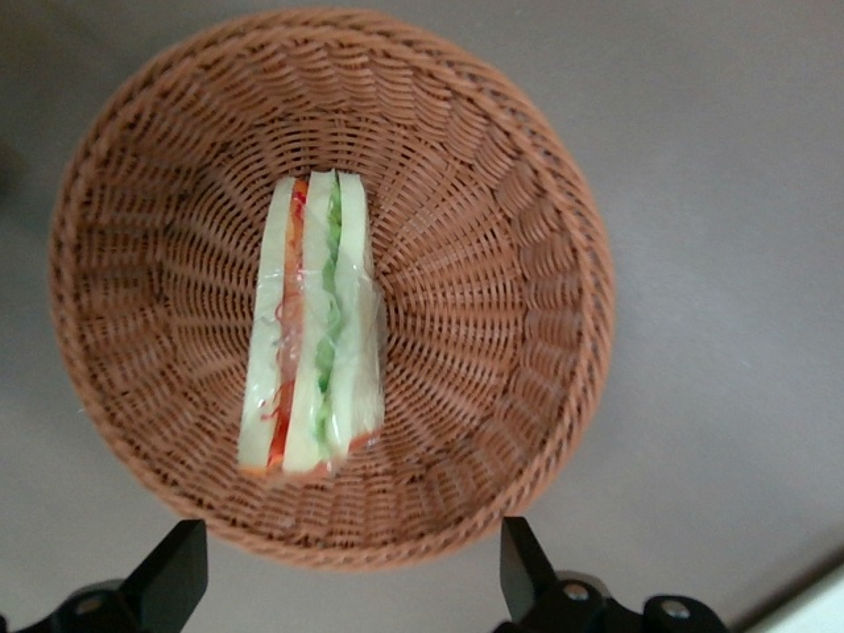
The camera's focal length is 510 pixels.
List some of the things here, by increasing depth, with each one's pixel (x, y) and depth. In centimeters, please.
wrapped sandwich: [313, 397], 20.7 cm
brown wicker basket: [492, 256], 28.5 cm

